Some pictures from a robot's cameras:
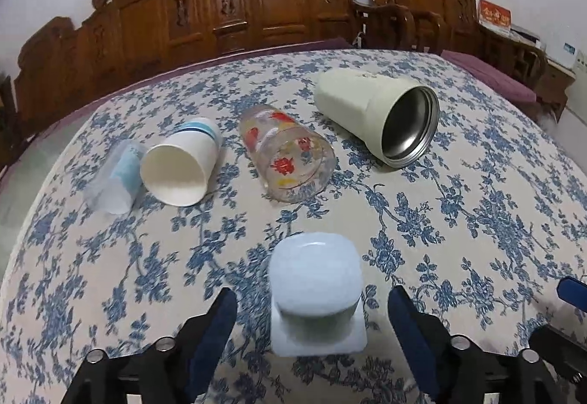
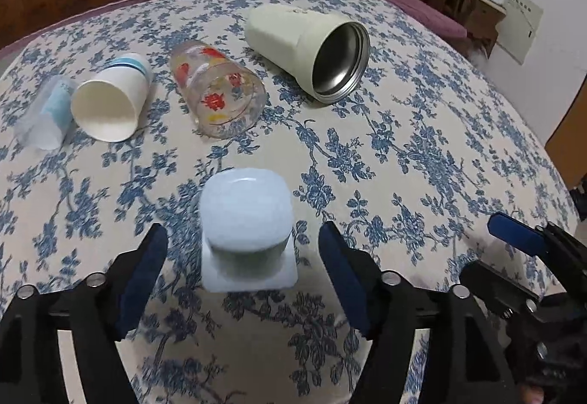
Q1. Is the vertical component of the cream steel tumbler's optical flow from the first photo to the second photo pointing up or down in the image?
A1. up

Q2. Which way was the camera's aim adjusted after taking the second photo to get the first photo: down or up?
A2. up

